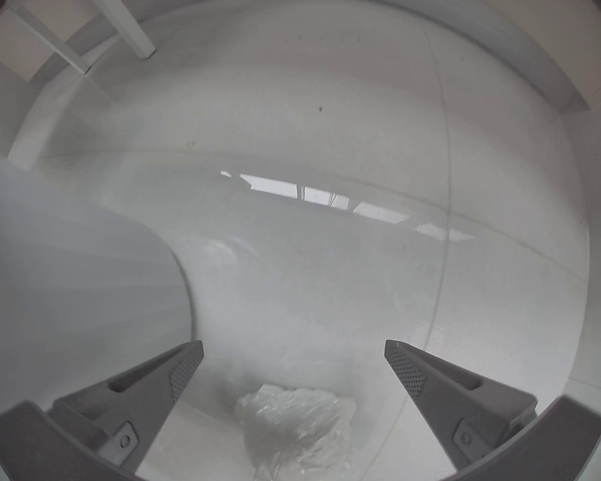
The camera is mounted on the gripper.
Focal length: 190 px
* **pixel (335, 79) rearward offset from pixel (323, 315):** 0.03 m.
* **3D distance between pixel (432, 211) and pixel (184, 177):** 0.24 m.
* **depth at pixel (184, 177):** 0.17 m.
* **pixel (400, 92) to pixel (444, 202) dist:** 0.14 m.
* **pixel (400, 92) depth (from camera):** 0.18 m.
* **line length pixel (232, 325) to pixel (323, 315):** 0.08 m.
